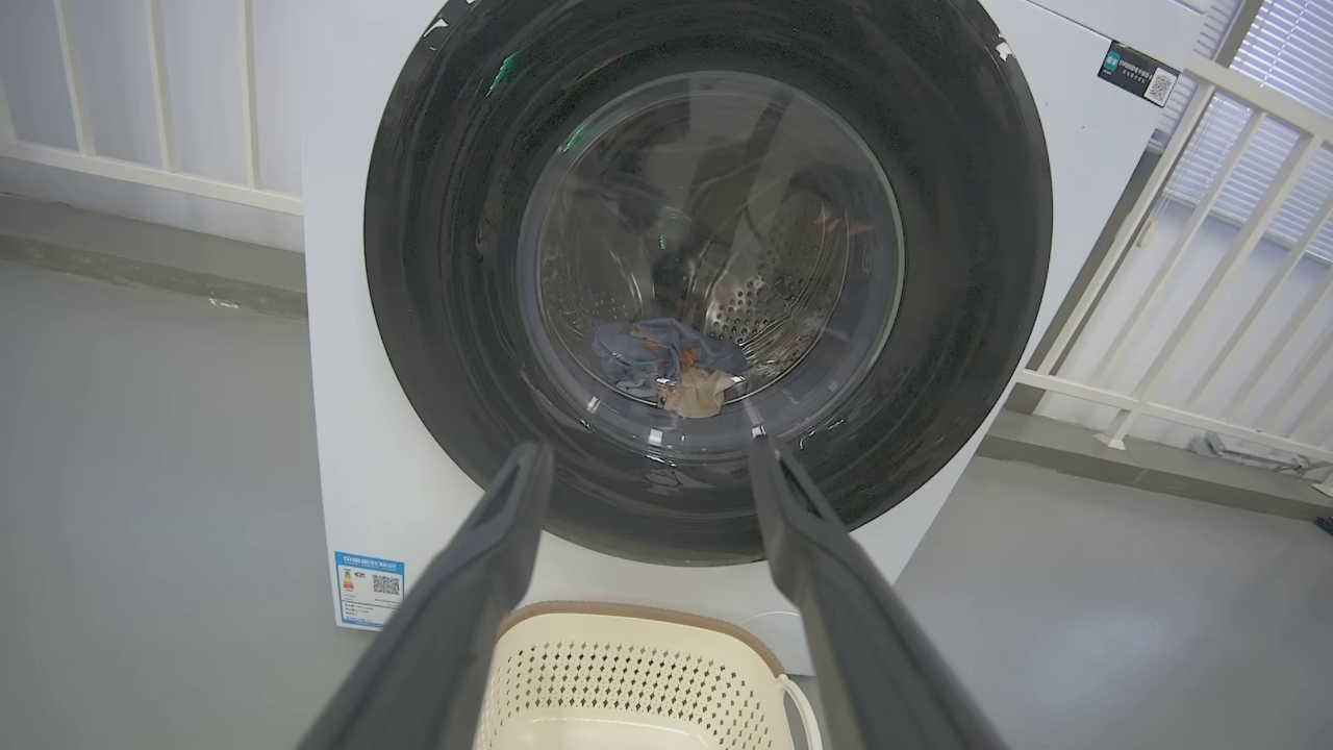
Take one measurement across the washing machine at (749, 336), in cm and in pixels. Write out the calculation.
Actual size ≈ 53.4 cm
Endpoints: (310, 336), (1038, 336)
Size in the image = 1038 − 310 = 728 px
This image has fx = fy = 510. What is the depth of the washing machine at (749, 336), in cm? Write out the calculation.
Depth = focal length × actual size ÷ size in the image = 510 × 53.4 ÷ 728 = 37.4 cm
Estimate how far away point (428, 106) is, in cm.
28.6
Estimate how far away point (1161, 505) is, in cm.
108.9
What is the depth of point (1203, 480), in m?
1.025
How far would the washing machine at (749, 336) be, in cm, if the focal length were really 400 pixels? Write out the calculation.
Depth = focal length × actual size ÷ size in the image = 400 × 53.4 ÷ 728 = 29.3 cm
